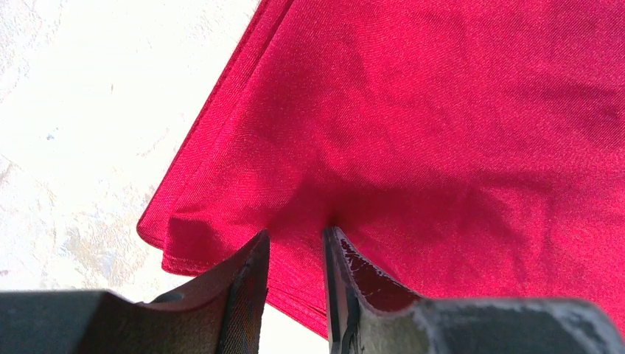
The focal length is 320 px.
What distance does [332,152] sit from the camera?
0.132 meters

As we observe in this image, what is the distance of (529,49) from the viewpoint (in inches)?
4.38

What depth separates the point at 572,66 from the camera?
0.112 meters

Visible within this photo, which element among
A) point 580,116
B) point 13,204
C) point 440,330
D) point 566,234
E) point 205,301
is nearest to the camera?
point 440,330

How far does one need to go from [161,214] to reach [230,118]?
0.063 metres

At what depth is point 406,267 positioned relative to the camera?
15.4 cm

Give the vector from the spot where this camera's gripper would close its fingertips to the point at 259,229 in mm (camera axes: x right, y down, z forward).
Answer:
(-20, -1, 3)

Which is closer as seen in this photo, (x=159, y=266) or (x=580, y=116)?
(x=580, y=116)

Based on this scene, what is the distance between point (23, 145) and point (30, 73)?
0.037m

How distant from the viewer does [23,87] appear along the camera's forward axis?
0.136m

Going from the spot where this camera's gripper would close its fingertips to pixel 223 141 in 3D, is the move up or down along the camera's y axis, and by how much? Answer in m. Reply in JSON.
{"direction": "up", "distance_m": 0.041}

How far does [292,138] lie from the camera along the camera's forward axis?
0.432 feet

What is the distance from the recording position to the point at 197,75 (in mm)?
128

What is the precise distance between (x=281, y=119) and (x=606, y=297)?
17.3 centimetres

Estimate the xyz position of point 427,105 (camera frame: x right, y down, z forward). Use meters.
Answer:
(0.043, -0.029, 0.123)

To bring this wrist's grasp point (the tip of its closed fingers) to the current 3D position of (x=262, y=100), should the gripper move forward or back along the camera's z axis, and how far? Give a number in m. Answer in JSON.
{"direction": "back", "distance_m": 0.022}

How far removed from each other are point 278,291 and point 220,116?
0.307 ft

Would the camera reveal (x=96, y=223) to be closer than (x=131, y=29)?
No

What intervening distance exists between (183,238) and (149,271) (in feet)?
0.133

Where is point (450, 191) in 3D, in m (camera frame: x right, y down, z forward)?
(0.057, 0.005, 0.135)

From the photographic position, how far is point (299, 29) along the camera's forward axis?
0.115m

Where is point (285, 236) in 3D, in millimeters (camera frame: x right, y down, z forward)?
(-15, 27, 152)

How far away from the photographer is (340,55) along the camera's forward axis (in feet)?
0.387

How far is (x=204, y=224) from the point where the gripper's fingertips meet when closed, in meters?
0.047

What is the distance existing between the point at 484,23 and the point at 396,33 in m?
0.030

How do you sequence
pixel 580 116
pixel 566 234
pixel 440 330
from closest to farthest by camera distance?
pixel 440 330, pixel 580 116, pixel 566 234

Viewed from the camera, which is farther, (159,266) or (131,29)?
(159,266)
